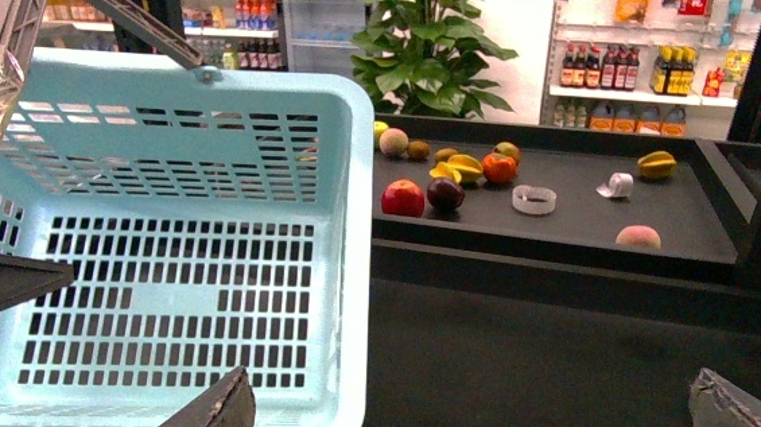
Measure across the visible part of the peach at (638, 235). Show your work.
True span ≈ 7.4 cm
Edges: (619, 233), (661, 238)
Span in the image = √((661 − 619)² + (238 − 233)²) = 42 px
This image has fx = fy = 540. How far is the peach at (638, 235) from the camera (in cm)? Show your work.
Depth = focal length × true span ÷ span in the image = 540 × 7.4 ÷ 42 = 95.1 cm
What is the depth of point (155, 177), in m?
0.501
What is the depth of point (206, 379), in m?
0.502
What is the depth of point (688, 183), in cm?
130.4
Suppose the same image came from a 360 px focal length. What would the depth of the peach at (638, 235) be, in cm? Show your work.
Depth = focal length × true span ÷ span in the image = 360 × 7.4 ÷ 42 = 63.4 cm
